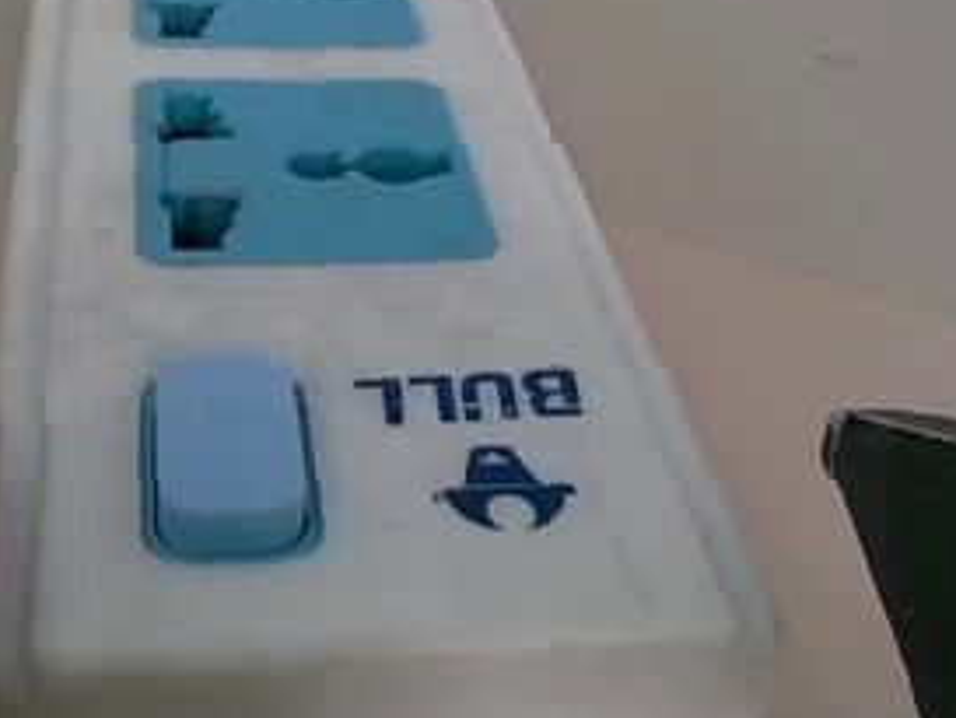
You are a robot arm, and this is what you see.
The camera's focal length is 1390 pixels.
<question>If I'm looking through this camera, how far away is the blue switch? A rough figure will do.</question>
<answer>The blue switch sits about 0.10 m away.</answer>
